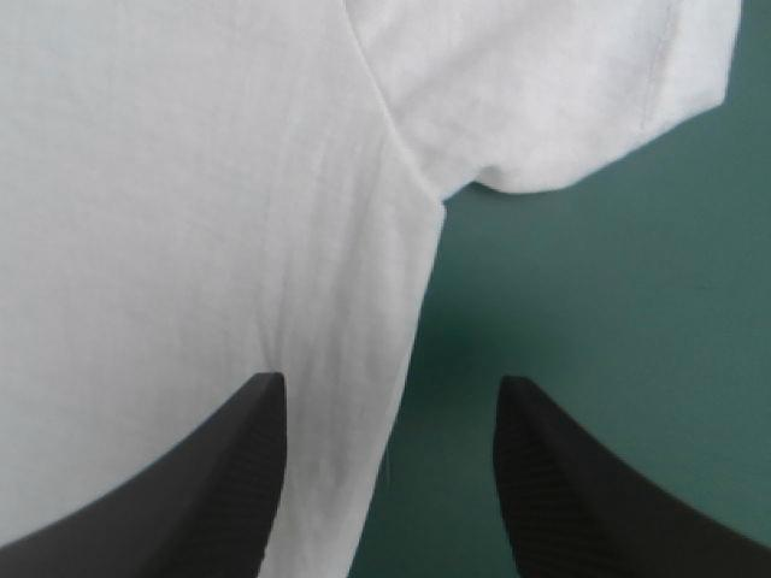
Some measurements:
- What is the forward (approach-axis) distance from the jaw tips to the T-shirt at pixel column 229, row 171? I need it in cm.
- 4.8 cm.
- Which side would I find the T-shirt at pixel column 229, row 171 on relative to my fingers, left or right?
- Left.
